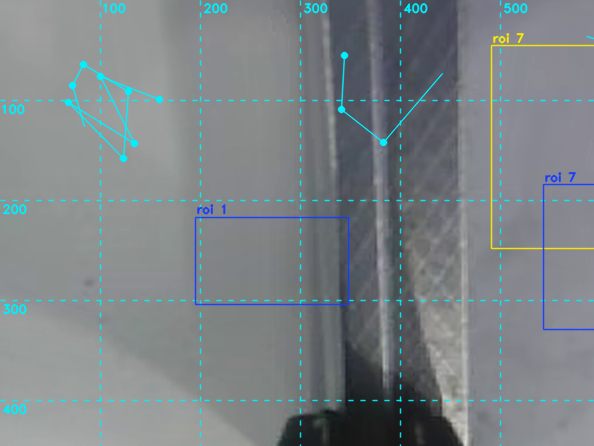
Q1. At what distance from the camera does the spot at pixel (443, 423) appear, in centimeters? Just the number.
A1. 11.3

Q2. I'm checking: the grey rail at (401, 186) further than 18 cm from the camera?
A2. No.

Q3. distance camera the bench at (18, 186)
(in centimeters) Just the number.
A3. 10.8

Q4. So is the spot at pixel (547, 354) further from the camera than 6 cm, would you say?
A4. Yes.

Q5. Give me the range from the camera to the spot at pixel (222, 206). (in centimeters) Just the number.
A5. 11.2

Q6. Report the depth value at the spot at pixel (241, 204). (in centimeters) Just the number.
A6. 11.1

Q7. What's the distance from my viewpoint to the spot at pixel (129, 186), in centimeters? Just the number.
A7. 11.1

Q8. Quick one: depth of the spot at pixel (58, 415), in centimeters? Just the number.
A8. 11.6

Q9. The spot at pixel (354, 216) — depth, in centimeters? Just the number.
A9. 10.7

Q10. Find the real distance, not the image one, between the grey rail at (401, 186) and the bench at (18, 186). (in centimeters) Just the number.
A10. 4.2

